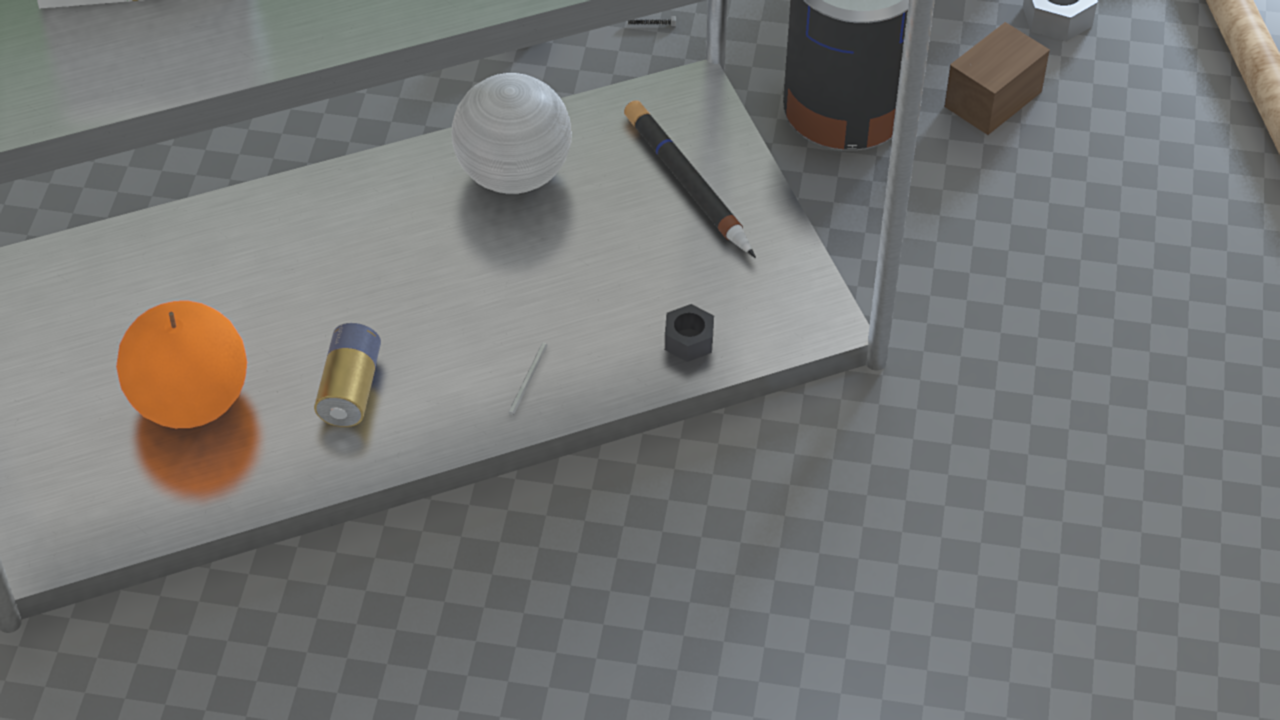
real distance the nut at x=689, y=321 to the ball at x=511, y=133 - 0.14 meters.
camera-to-block at x=996, y=78 distance - 1.45 meters.
the ball at x=511, y=133 camera depth - 1.36 meters.
distance from camera to the nut at x=689, y=321 - 1.35 meters.
the spot at pixel x=357, y=166 depth value - 1.42 meters.
the battery at x=347, y=375 distance from viewpoint - 1.30 meters.
d(the battery at x=347, y=375, the block at x=996, y=78) - 0.42 meters.
